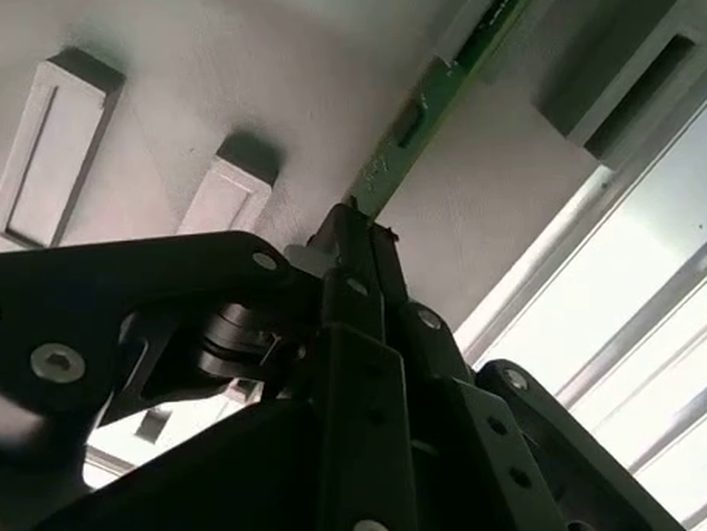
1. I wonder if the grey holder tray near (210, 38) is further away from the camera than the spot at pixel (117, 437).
no
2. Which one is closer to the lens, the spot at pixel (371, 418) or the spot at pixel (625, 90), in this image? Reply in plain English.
Comparing the spot at pixel (371, 418) and the spot at pixel (625, 90), the smaller distance from the camera belongs to the spot at pixel (371, 418).
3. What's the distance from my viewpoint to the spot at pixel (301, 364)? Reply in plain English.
The depth at the spot at pixel (301, 364) is 102 millimeters.
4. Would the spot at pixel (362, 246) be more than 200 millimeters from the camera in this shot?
no
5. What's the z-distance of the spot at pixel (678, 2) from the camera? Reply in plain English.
From the lens, the spot at pixel (678, 2) is about 129 millimeters away.
